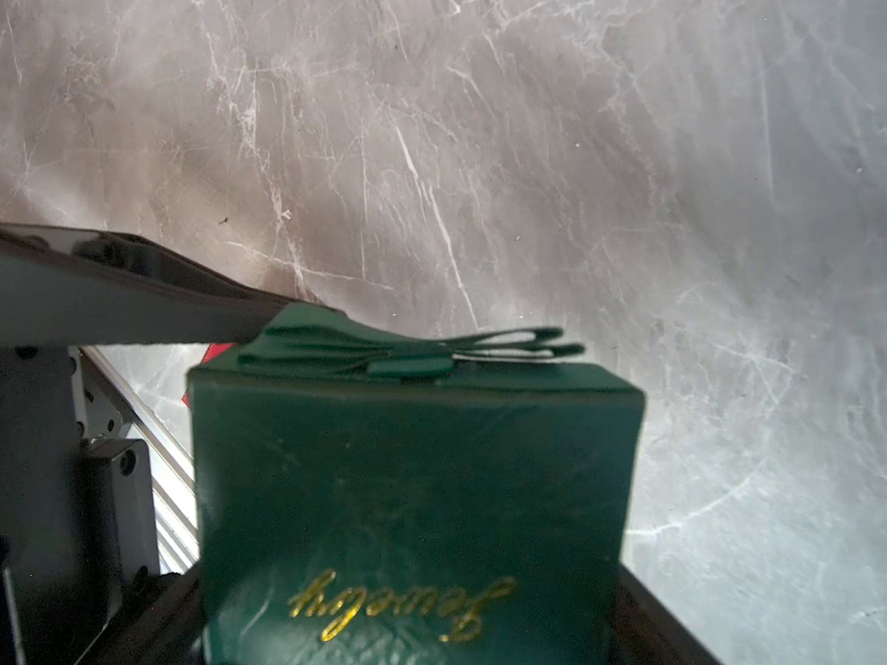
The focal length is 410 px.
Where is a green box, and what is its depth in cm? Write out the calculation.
Location: (411, 511)
Edges: (198, 506), (626, 509)
Span in pixels = √((626 − 198)² + (509 − 506)²) = 428 px
Actual span ≈ 7.9 cm
Distance from the camera = focal length × actual span ÷ span in pixels = 410 × 7.9 ÷ 428 = 7.6 cm
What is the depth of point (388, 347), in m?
0.078
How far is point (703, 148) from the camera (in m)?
0.195
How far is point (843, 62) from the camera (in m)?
0.175
